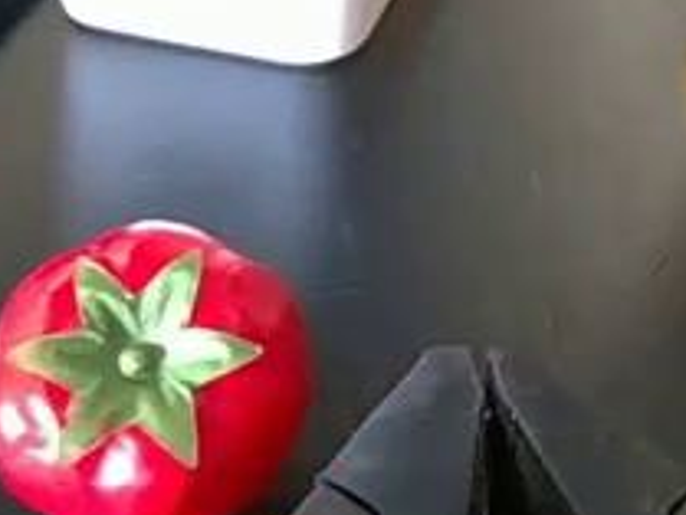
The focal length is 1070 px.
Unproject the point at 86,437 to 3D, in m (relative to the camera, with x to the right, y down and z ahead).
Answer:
(-0.049, 0.035, 0.210)

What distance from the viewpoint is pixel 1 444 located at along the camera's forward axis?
0.221 m

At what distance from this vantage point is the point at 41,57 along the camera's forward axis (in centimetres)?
40.2

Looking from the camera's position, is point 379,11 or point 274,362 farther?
point 379,11

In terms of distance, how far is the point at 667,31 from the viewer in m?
0.414

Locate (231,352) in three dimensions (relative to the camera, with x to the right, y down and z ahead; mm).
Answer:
(-22, 19, 215)

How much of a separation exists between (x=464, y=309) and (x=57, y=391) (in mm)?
130

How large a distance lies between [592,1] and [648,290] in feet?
0.549

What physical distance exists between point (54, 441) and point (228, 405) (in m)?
0.034

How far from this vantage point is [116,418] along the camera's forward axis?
0.210m

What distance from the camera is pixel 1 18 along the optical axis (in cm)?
42.0

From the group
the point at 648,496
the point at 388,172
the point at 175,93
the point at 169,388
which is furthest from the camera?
the point at 175,93

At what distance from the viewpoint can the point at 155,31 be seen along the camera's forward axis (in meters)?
0.402

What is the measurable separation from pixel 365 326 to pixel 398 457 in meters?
0.221

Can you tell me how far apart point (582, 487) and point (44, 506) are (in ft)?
0.565

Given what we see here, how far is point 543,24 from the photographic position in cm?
41.7

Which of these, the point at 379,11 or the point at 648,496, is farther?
the point at 379,11

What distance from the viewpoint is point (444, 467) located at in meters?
0.077

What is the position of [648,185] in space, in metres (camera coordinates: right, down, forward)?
(0.100, -0.024, 0.344)

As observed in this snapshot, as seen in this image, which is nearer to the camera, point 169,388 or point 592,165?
point 169,388

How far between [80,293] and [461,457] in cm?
15.5

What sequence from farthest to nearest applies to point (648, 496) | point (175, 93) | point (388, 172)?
point (175, 93) > point (388, 172) > point (648, 496)

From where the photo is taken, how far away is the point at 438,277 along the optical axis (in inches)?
12.36
